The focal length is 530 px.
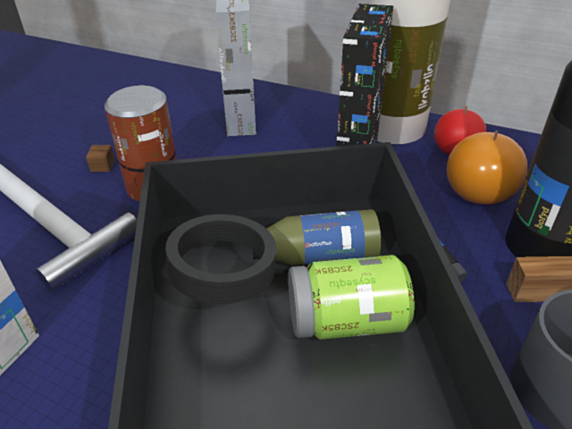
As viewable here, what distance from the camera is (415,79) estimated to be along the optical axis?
2.110 ft

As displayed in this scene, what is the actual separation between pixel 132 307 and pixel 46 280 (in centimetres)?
15.1

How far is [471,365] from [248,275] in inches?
7.06

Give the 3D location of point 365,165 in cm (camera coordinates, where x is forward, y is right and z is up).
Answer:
(57.9, 8.5, 5.3)

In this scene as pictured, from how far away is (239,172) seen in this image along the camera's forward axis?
56.3 cm

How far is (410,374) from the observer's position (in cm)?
44.0

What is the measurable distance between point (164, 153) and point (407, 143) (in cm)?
31.9

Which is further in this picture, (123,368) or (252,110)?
(252,110)

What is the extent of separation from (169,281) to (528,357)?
318mm

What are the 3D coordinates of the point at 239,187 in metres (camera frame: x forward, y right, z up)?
(0.577, -0.051, 0.030)

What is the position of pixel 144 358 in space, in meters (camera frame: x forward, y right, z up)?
(0.426, -0.116, -0.118)

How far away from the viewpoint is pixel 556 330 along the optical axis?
0.439 m

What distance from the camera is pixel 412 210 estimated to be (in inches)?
19.61

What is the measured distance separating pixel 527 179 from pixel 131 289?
1.223ft

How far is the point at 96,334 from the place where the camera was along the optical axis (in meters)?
0.472

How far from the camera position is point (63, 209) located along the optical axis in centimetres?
60.7

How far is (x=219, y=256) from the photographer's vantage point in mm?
544

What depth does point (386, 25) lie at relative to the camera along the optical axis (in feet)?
1.774

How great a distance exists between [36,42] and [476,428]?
0.985 m
